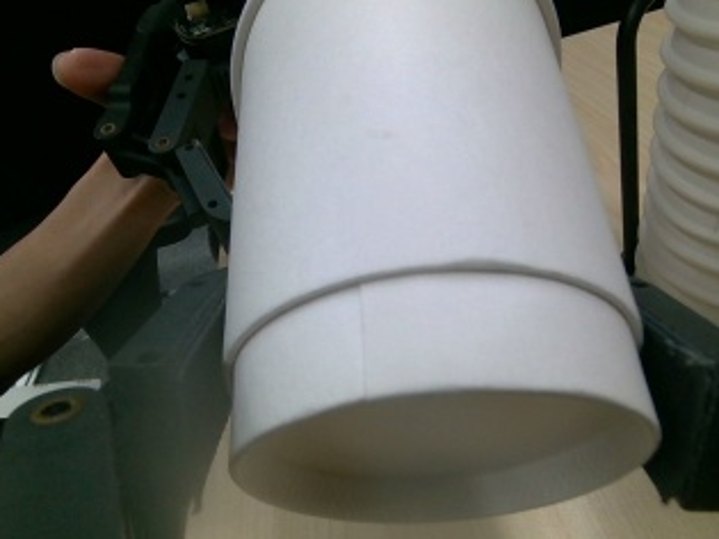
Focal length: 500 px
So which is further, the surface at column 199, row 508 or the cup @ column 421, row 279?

The surface at column 199, row 508

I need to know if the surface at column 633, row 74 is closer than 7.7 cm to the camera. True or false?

False

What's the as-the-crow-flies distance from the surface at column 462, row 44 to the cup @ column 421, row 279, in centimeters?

3.7 cm

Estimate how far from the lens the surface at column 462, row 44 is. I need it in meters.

0.068 m

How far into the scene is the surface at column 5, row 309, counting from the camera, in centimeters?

29.7 cm

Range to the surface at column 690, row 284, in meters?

0.170 m

